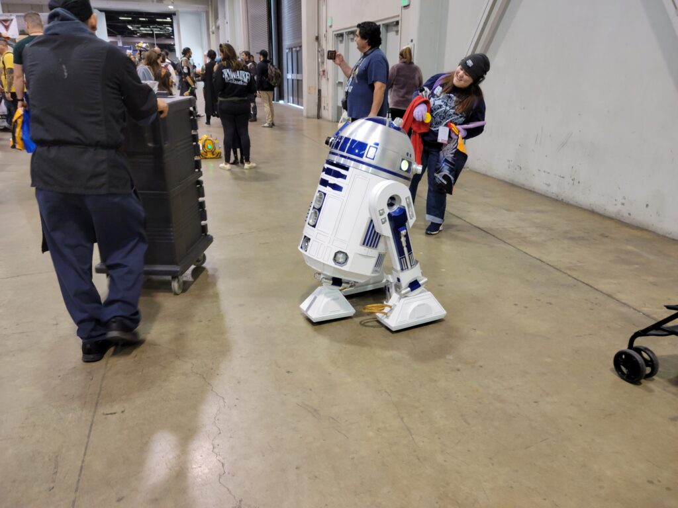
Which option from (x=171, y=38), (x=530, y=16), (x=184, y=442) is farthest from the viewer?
(x=171, y=38)

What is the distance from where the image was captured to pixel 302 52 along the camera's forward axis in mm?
12680

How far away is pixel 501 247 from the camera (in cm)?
381

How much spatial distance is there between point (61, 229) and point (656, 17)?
186 inches

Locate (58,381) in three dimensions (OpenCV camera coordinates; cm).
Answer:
(-124, 56, 210)

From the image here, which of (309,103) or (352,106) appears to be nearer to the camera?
(352,106)

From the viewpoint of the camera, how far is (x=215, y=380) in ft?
6.93

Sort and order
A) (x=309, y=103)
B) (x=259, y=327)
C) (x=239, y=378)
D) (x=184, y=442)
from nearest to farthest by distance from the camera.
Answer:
(x=184, y=442), (x=239, y=378), (x=259, y=327), (x=309, y=103)

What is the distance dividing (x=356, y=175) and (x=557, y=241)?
94.7 inches

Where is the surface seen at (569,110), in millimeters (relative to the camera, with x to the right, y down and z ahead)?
(2411, -1509, 4977)

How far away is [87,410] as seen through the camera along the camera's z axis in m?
1.92

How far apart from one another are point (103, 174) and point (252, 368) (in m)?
1.07

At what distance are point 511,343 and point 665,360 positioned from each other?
726mm

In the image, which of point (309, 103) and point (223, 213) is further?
point (309, 103)

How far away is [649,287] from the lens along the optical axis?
3.11 metres

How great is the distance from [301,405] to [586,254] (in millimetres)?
2753

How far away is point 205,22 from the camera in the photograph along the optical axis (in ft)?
110

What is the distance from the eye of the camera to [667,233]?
410cm

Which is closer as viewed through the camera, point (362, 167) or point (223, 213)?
point (362, 167)

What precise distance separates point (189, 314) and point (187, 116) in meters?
1.26

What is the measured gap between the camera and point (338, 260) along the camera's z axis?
93.6 inches

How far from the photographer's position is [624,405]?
6.56 feet

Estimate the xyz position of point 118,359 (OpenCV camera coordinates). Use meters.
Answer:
(-1.05, 0.51, 2.27)
